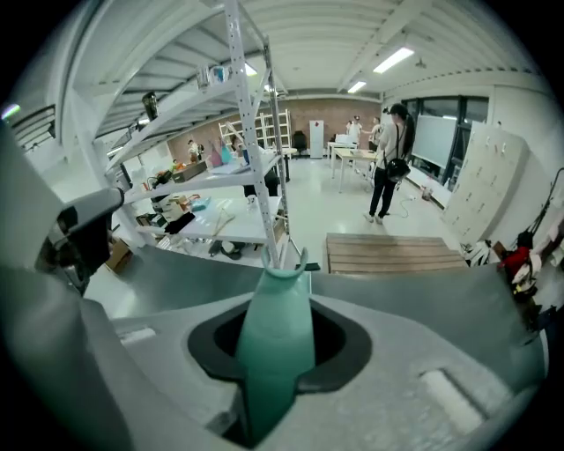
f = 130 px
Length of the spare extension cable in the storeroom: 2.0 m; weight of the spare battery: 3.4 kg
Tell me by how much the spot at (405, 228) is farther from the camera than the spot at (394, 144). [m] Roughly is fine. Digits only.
0.5
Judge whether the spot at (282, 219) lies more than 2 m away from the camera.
No
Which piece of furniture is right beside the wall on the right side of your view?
The pale lockers
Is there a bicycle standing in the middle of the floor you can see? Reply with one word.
No
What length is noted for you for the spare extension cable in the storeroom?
The spare extension cable is noted as 2.0 m long.
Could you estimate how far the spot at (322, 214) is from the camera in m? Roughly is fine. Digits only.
2.1
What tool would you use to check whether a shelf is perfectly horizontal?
A spirit level
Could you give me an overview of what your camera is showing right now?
I see a bright indoor workspace with a white metal shelving unit on the left, tables further back and pale lockers on the right. A person in dark trousers with a black bag stands on the light floor, and a few more people are in the background. A green gripper part is in the foreground.
